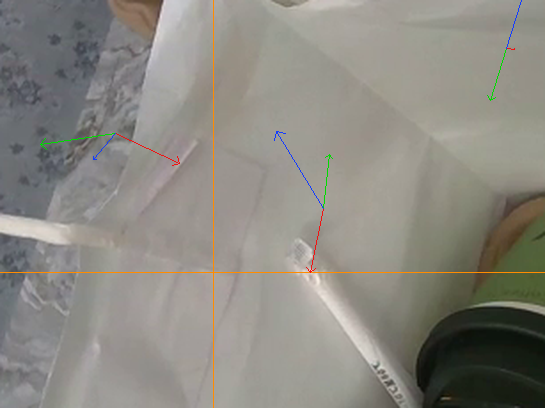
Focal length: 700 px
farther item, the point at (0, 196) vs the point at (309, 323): The point at (0, 196).
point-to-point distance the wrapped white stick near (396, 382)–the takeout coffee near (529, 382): 5 cm.
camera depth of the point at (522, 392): 23 cm.
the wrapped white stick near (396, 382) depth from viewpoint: 26 cm.
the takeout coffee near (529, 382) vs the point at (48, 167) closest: The takeout coffee near (529, 382).
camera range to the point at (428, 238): 29 cm.
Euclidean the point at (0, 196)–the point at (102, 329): 59 cm.
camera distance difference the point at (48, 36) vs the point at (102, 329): 56 cm.
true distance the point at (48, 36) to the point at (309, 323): 58 cm.
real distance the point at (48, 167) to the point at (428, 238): 55 cm.
